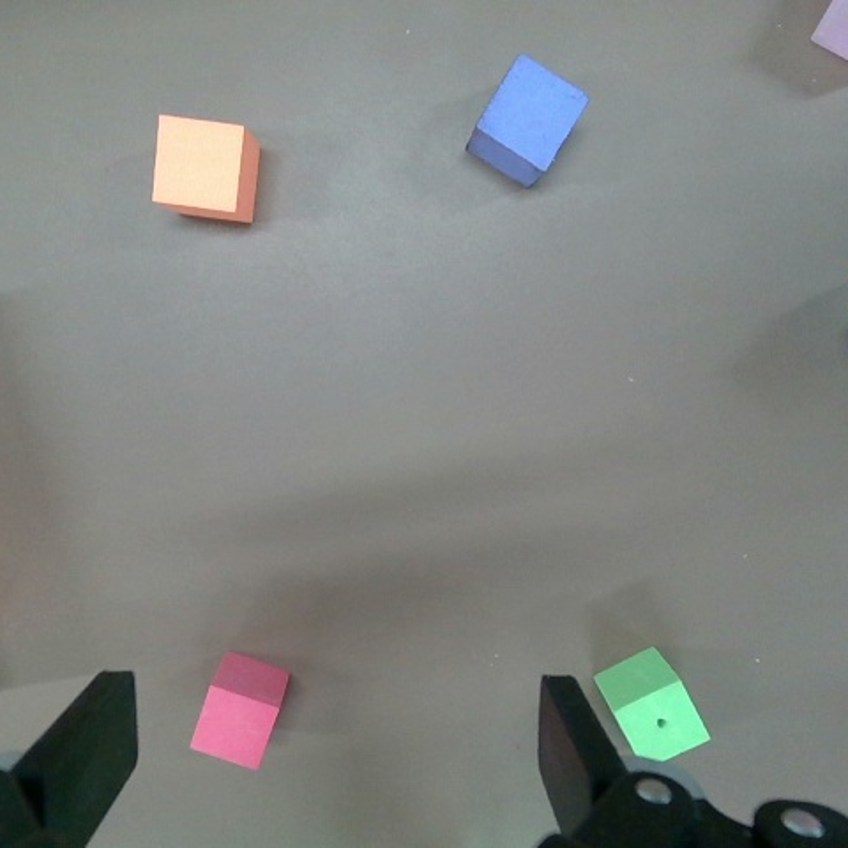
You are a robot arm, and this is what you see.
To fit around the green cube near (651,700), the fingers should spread 0.061 meters.
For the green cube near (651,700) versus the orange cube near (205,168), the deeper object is the green cube.
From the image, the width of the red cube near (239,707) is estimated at 0.059 meters.
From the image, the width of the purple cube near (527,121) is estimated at 0.058 meters.
